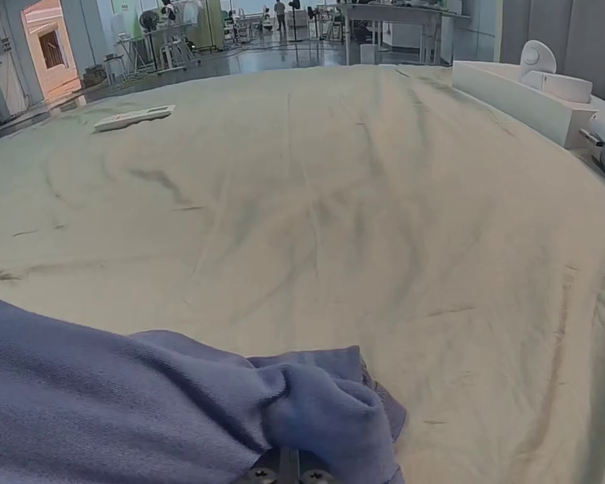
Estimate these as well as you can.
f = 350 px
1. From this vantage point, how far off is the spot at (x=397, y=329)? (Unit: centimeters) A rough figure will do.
18
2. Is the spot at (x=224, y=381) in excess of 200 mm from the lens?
No
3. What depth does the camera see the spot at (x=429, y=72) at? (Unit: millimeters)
805
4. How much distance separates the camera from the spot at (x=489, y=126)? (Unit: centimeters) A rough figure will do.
45
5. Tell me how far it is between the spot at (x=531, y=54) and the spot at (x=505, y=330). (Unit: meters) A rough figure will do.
0.55
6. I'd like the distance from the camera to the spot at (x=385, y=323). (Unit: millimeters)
182
